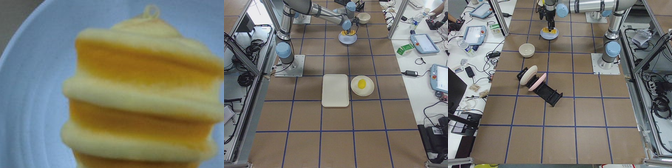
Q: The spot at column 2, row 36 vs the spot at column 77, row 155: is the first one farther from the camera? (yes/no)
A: yes
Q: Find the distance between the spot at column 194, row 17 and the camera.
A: roughly 7.4 inches
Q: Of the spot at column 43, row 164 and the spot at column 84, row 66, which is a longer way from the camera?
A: the spot at column 43, row 164
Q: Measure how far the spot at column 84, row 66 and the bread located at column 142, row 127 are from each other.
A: roughly 1.1 inches
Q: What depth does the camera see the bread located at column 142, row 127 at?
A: roughly 4.4 inches
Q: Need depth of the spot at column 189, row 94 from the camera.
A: roughly 4.6 inches
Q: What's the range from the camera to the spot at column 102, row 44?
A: roughly 4.5 inches
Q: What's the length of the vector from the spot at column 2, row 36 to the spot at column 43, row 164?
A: roughly 3.2 inches
